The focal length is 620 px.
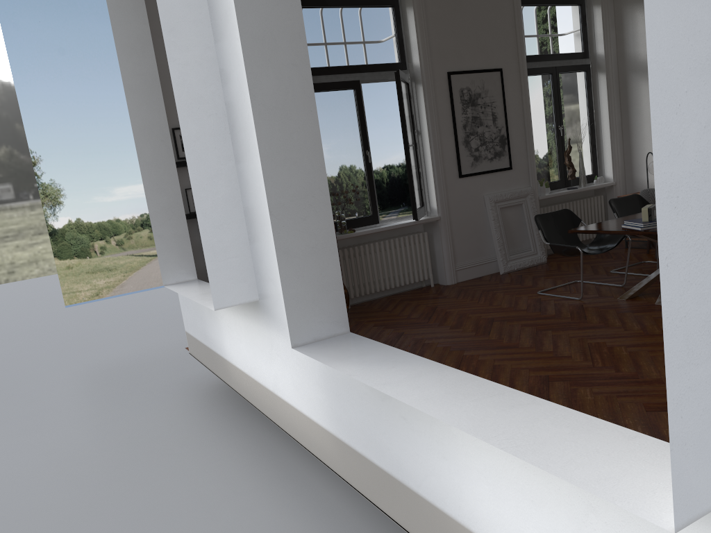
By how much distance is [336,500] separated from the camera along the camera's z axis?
12.8 feet

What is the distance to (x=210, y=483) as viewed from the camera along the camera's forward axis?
436 centimetres

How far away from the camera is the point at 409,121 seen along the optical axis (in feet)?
24.8

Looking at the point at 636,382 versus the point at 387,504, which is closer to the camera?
the point at 387,504

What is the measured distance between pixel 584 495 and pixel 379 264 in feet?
19.5

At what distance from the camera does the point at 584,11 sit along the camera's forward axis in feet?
29.7

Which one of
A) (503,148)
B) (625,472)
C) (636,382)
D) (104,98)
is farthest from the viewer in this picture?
(104,98)

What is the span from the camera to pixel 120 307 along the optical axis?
12.4 m

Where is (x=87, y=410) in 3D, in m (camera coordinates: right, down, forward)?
(-2.76, 1.35, 6.34)

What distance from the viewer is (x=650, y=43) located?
0.98 meters

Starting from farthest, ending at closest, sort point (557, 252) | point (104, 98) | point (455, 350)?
point (104, 98) → point (557, 252) → point (455, 350)

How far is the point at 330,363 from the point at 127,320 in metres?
9.41

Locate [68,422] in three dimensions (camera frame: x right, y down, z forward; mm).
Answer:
(-2830, 1404, 6067)

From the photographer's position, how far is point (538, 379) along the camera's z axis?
14.2ft

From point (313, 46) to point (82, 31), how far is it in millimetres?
3830

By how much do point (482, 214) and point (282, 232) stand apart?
5.86 m

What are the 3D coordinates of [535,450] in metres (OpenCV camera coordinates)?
(0.44, 0.42, 1.51)

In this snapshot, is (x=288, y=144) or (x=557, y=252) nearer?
(x=288, y=144)

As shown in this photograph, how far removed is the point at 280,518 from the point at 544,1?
792 cm

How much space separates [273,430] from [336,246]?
278 centimetres

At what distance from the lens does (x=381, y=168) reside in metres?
11.2

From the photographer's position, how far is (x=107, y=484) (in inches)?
181

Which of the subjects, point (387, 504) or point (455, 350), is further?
point (455, 350)
